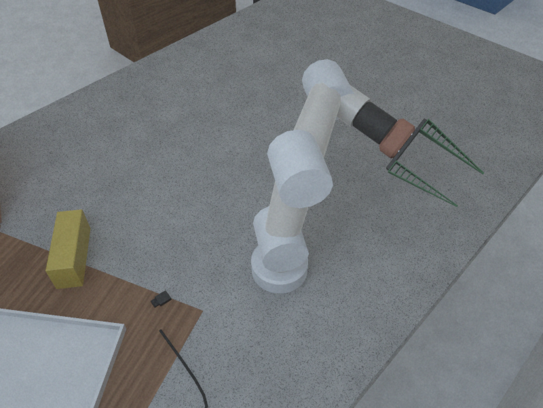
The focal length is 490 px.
**Question:** Work out how far the block seen at x=68, y=249 is from the camera's viewpoint. Answer in a sentence.
**Answer:** The depth is 803 mm.

**Question:** Please tell me the depth of the spot at x=41, y=368 as seen from the camera. Tell me briefly.
**Answer:** Depth: 725 mm.

**Question:** How far does the plug seen at x=161, y=299 lie from the point of view of this shot? Tell me briefly.
**Answer:** 797 mm.

